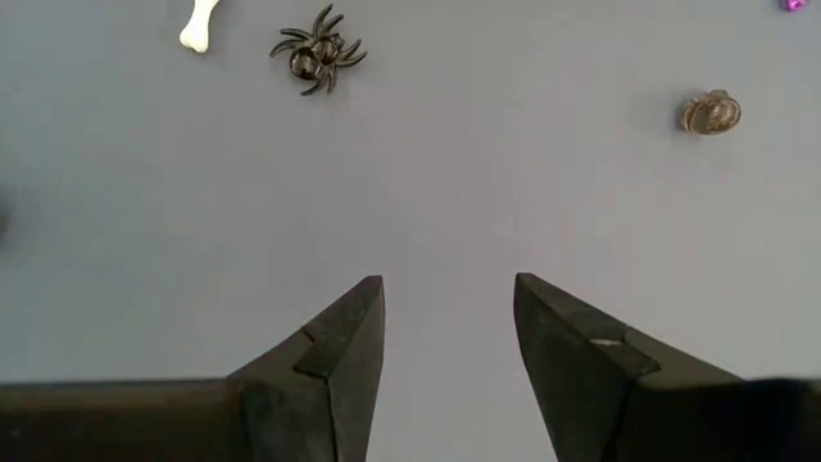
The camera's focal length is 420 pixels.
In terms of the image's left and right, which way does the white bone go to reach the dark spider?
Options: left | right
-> right
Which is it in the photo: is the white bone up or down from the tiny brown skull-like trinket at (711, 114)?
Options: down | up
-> up
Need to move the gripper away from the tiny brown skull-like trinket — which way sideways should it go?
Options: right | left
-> left
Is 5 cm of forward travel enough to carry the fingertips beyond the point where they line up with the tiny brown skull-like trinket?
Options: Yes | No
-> No
